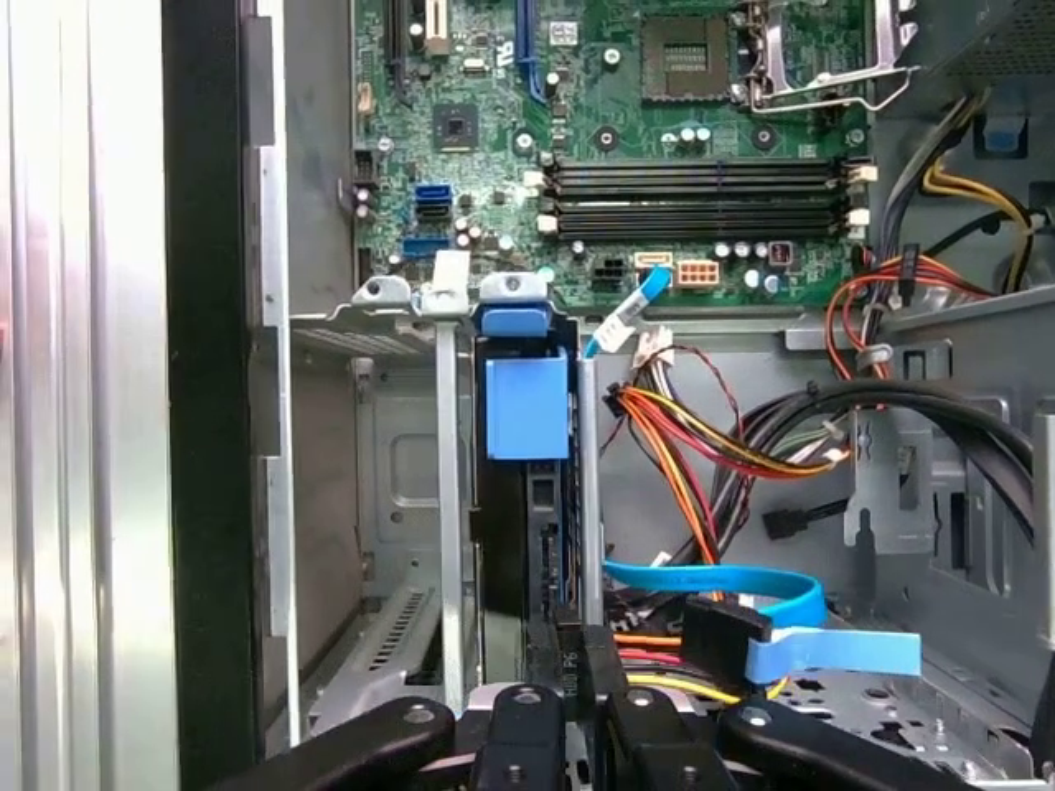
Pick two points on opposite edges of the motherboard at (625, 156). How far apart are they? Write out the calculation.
Actual size ≈ 23.9 cm
Edges: (355, 156), (866, 156)
Size in the image = 866 - 355 = 511 px
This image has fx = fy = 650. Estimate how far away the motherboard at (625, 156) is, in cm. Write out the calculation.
Distance from the camera = focal length * actual size / size in the image = 650 * 23.9 / 511 = 30.4 cm
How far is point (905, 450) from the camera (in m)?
0.27
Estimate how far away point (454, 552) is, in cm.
17.2
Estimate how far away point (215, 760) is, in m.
0.15
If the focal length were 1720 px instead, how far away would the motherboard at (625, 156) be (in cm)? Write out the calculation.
Distance from the camera = focal length * actual size / size in the image = 1720 * 23.9 / 511 = 80.4 cm
